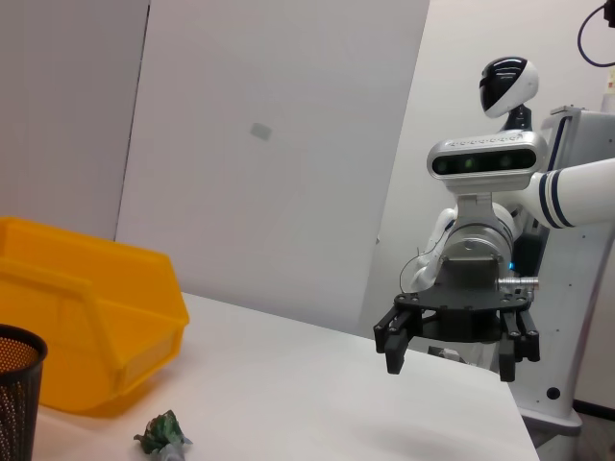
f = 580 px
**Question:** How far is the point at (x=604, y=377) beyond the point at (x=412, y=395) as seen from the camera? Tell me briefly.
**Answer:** Around 2.01 m, I think.

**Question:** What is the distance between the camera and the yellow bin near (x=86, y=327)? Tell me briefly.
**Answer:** It's 0.46 m away.

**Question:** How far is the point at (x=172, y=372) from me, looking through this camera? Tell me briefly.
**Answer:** It's roughly 0.61 m from the lens.

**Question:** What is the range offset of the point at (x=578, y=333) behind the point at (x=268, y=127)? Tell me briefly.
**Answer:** By about 1.17 m.

